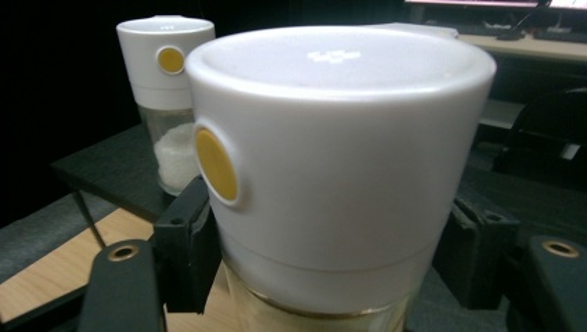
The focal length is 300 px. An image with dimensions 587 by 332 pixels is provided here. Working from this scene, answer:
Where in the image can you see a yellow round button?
(216,165)

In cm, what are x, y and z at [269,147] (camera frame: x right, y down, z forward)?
(-0.4, -0.3, 4.7)

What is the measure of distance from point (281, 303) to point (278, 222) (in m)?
0.026

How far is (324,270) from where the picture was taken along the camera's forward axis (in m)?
0.060

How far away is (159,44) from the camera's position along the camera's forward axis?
0.542ft

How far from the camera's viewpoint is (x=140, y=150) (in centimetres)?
27.6

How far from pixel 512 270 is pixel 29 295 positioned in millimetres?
497

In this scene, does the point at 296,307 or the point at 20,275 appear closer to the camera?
the point at 296,307

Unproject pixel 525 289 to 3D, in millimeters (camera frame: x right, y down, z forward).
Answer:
(49, 26, 63)

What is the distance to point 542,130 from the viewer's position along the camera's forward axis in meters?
0.872

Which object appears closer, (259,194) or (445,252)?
(259,194)

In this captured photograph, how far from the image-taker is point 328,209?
5.1 centimetres

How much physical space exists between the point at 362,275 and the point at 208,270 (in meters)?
0.038

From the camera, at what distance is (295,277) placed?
0.206ft

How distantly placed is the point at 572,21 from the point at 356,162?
1.980 metres

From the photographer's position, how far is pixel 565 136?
857mm

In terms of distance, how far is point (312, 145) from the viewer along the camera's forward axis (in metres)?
0.045

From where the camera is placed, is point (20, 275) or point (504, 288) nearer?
point (504, 288)
